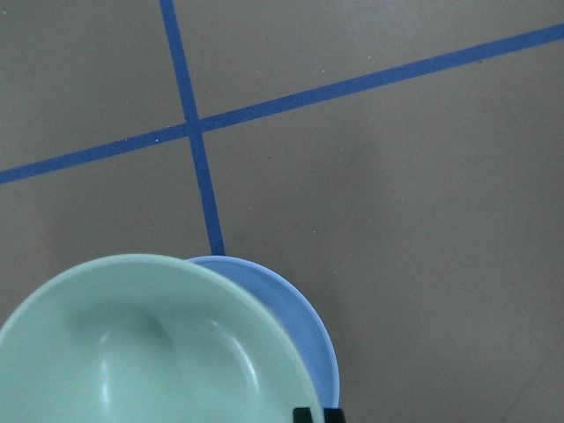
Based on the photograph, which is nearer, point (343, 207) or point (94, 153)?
point (343, 207)

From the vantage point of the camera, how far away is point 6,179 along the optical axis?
0.307 meters

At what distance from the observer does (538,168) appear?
0.254 m

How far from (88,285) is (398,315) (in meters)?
0.184

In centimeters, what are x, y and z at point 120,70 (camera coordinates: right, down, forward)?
(-11.8, -10.2, 29.7)

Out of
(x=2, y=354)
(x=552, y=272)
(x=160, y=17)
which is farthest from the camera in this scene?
(x=160, y=17)

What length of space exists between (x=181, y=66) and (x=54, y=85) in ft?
0.331

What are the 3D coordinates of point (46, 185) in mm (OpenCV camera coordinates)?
(-175, -18, 302)

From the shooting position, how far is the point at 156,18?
0.965 feet

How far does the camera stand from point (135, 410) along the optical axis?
19.4cm

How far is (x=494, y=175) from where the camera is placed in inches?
10.14

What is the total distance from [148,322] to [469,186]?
206 mm

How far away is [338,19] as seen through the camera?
0.275 meters

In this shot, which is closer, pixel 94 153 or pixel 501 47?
pixel 501 47

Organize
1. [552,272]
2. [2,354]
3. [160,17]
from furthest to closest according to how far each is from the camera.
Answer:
[160,17]
[552,272]
[2,354]

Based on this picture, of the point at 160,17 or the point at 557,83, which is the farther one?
the point at 160,17

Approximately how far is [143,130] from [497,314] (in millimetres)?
267

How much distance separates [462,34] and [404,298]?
17.5cm

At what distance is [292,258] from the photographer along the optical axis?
27.3 cm

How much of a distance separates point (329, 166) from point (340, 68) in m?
0.067

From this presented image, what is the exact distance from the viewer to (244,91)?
0.283 metres

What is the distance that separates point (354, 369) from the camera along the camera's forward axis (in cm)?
26.4

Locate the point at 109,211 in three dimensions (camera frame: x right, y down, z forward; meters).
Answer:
(-0.125, 0.001, 0.294)
